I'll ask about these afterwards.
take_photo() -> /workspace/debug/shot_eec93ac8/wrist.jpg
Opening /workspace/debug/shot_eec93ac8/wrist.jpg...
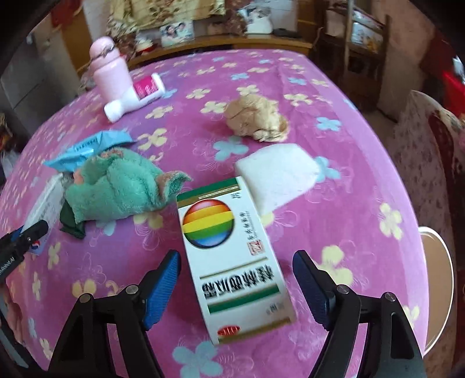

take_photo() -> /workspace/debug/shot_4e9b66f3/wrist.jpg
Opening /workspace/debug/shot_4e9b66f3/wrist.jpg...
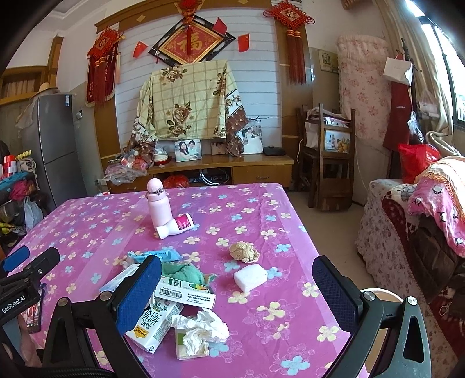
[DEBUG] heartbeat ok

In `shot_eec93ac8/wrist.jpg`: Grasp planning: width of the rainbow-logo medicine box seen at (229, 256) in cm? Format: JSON {"answer_cm": 5.0}
